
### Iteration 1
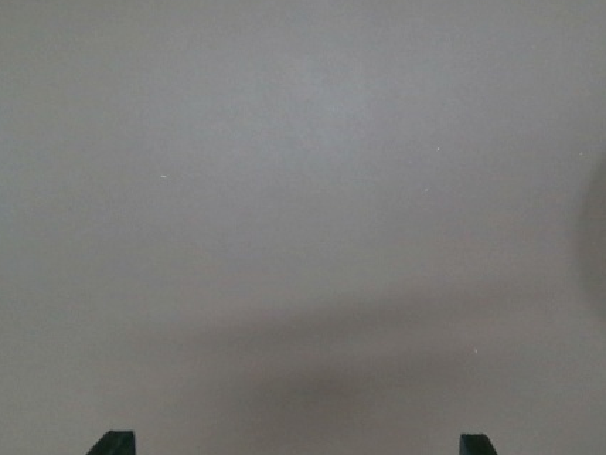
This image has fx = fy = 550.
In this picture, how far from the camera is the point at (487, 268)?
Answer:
555 millimeters

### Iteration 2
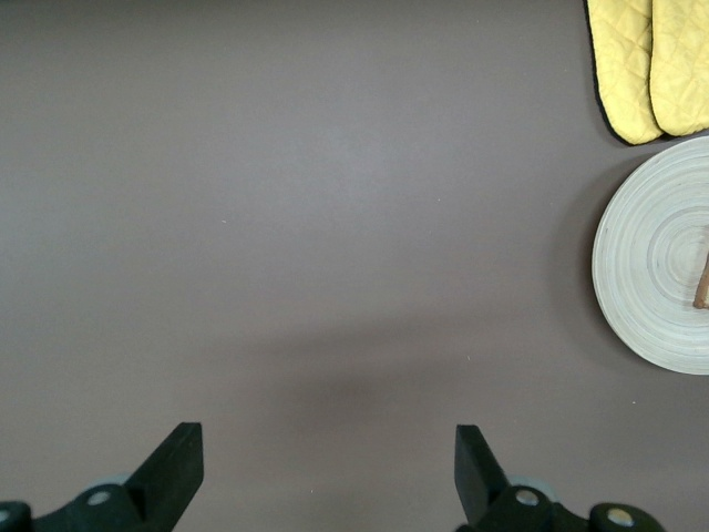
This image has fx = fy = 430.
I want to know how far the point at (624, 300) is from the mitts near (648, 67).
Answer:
293 millimeters

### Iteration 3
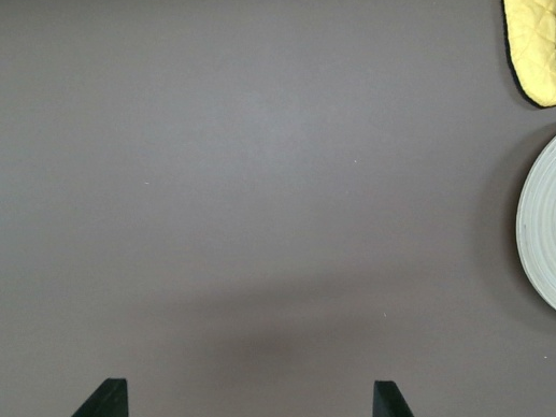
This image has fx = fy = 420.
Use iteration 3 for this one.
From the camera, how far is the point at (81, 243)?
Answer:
562 millimeters
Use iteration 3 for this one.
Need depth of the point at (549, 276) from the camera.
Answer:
551 millimeters
